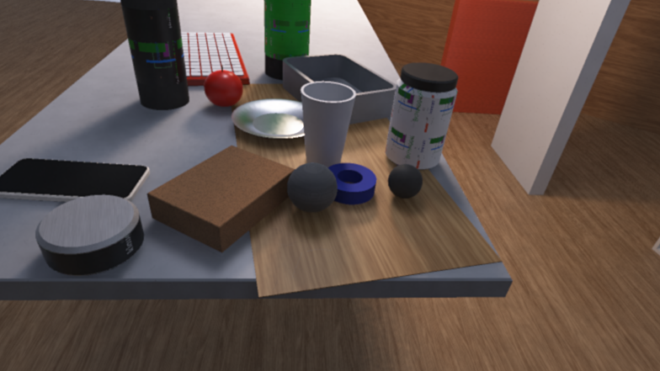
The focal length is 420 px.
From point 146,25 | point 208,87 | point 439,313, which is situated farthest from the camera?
point 439,313

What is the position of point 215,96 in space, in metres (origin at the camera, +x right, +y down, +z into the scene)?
(-0.180, -0.141, 0.670)

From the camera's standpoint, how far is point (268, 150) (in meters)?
0.595

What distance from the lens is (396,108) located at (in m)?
0.548

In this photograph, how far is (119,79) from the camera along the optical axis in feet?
2.516

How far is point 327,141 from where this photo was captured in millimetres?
536

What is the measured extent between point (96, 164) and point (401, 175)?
371 mm

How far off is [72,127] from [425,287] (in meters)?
0.534

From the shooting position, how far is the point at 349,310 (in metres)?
1.379

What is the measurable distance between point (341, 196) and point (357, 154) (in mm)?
125

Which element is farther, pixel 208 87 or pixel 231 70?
pixel 231 70

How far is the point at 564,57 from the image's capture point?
1804mm

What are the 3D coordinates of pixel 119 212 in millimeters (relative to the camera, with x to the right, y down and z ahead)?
(-201, 26, 407)

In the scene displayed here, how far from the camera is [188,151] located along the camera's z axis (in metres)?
0.577

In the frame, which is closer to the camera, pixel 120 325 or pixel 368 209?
pixel 368 209

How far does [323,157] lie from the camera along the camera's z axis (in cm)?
55.2

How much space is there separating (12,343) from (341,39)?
1.252 m
